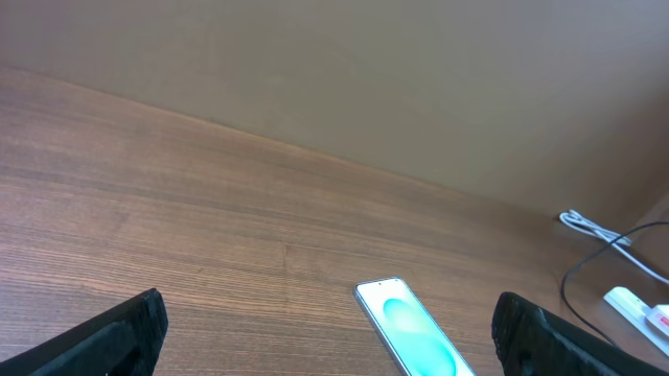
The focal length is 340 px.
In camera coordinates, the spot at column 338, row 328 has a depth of 0.315 m.
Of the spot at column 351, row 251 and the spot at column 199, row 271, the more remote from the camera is the spot at column 351, row 251.
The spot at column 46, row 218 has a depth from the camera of 0.297 m.
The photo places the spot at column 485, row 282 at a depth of 0.475 m.
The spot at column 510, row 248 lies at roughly 0.597 m from the camera.
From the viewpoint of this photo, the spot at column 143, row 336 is 0.083 m away.
